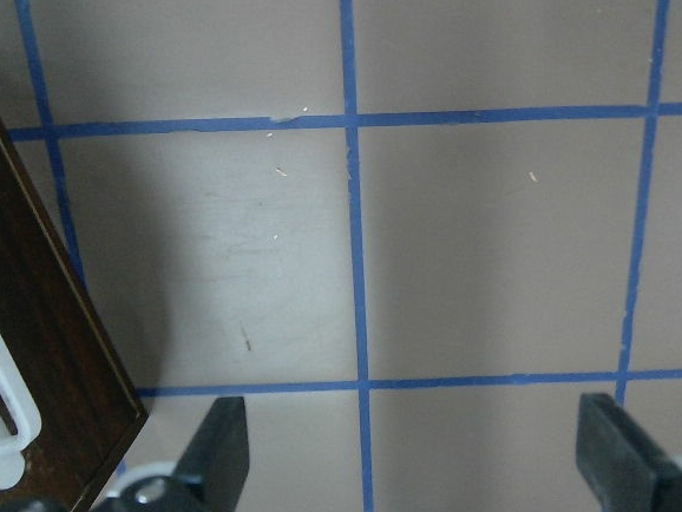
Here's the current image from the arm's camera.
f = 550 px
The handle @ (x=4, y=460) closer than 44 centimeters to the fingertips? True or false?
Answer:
True.
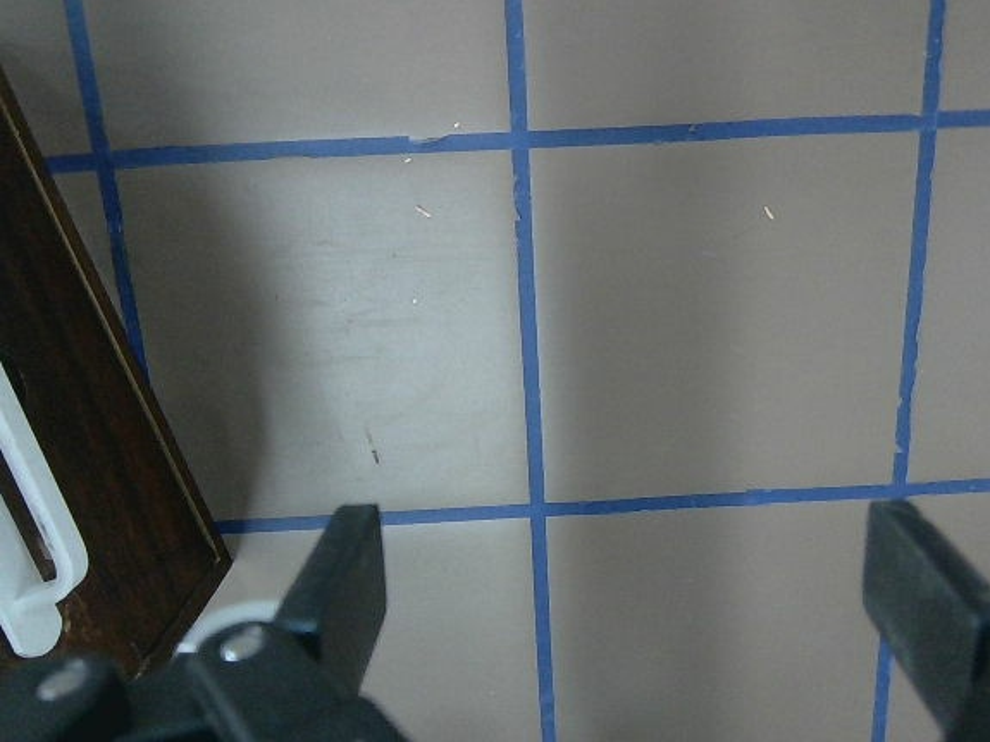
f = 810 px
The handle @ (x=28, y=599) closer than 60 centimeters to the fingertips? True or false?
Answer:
True.
